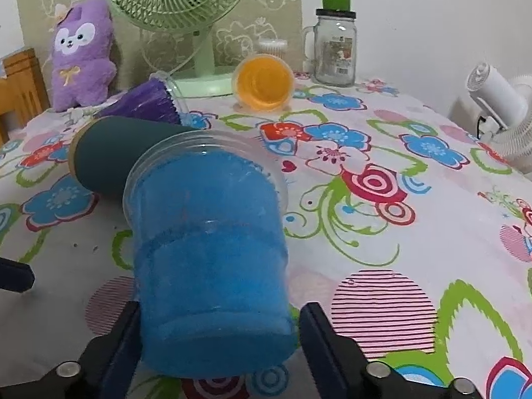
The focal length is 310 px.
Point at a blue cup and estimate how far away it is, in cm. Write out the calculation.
Location: (203, 196)
Opposite edges: (134, 260), (286, 247)
Size in the image = sqrt((286 - 134)**2 + (260 - 247)**2) = 153 px
Physical size ~ 5.6 cm
Distance = focal length * physical size / size in the image = 310 * 5.6 / 153 = 11.3 cm
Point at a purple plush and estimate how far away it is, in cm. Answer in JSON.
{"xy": [83, 73], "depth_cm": 47.0}
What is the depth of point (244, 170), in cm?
11.9
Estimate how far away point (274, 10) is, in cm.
51.0
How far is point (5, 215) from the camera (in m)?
0.232
